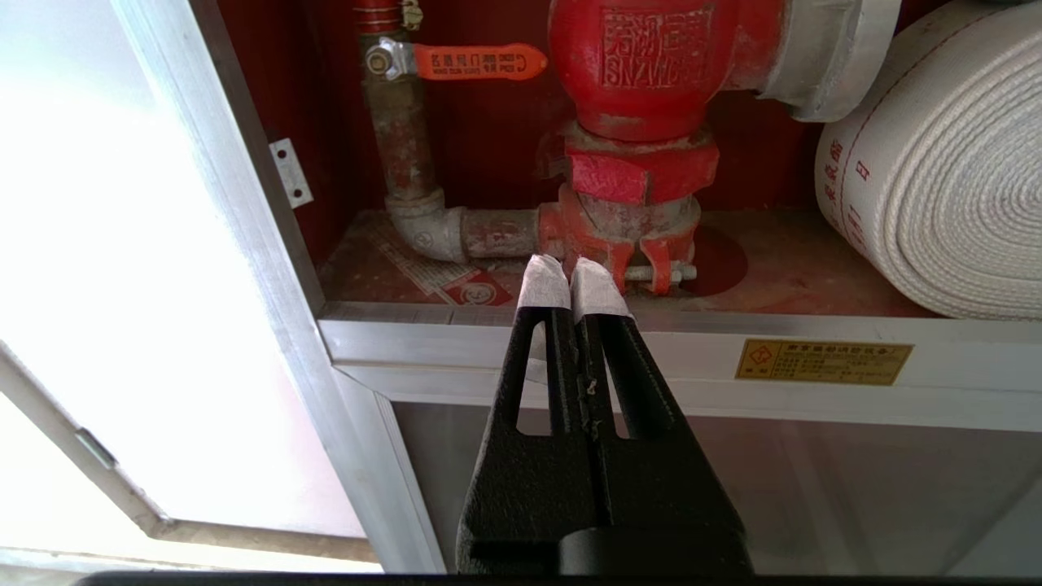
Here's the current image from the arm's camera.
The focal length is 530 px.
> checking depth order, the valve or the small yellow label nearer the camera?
the valve
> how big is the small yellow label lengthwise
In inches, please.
about 3.7 in
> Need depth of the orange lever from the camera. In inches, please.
about 10.8 in
